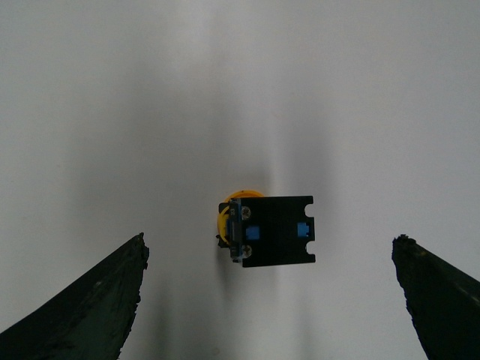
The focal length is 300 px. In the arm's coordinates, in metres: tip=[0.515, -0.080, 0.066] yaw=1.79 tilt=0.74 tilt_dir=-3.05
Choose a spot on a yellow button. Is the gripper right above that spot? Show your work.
Yellow button: pixel (276, 230)
Where the gripper would land: (255, 247)
Error right in the image ≈ 0.009 m
Error up in the image ≈ 0.006 m
Image right, in the arm's axes = (cos(yaw), sin(yaw)) = (cos(1.79), sin(1.79)) = (-0.217, 0.976)
Image up, in the arm's axes = (-sin(yaw), cos(yaw)) = (-0.976, -0.217)
Move = error right × image right + error up × image up = 0.009 × (-0.217, 0.976) + 0.006 × (-0.976, -0.217) = (-0.008, 0.007) m
Target = tip + move = (0.515, -0.080) + (-0.008, 0.007) = (0.507, -0.073) m
Distance to move = √((-0.008)² + 0.007²) = 0.011 m
Lined up (within 0.02 m)? 0.011 < 0.02, so yes
